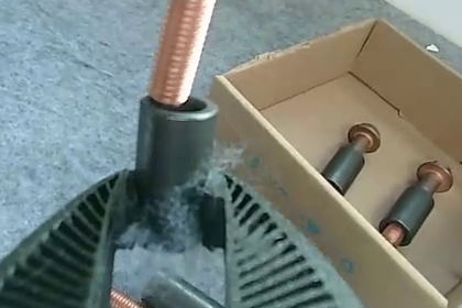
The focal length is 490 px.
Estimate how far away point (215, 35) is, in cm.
39.0
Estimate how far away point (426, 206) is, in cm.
28.0
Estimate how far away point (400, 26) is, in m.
0.46
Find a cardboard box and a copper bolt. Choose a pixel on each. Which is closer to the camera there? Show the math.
Cardboard box: pixel (290, 103), depth: about 34.6 cm
Copper bolt: pixel (364, 135), depth: about 31.4 cm
Depths: 31.4 < 34.6
Closer: copper bolt
